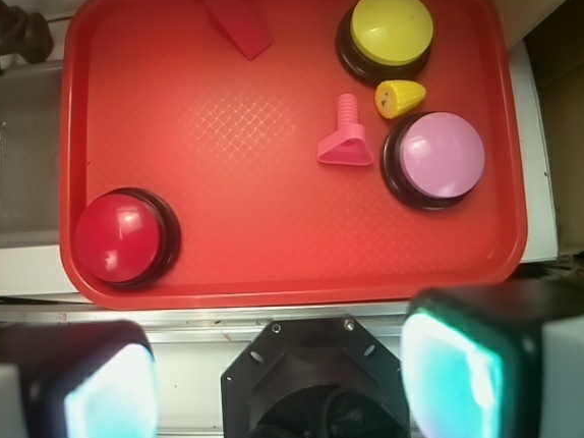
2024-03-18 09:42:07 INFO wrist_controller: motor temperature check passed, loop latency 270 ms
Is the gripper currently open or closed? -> It is open.
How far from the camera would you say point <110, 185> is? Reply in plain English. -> Relative to the camera, point <110, 185> sits at a depth of 11.7 in.
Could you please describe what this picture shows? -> The picture shows a red tray seen from above, holding several round coloured buttons with dark bases and a few small plastic pieces, with parts of a gripper visible at the bottom edge.
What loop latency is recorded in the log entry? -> 270 ms
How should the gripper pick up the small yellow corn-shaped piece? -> It should grasp the piece gently across its narrow sides, taking care not to bump the neighbouring buttons.
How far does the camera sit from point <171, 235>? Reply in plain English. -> The z-distance from the camera to point <171, 235> is 11.2 in.
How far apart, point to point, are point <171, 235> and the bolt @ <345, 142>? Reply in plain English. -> Measured in 3D, the distance from point <171, 235> to the bolt @ <345, 142> is 6.5 in.
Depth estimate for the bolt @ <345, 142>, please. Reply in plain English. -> Relative to the camera, the bolt @ <345, 142> sits at a depth of 10.3 in.
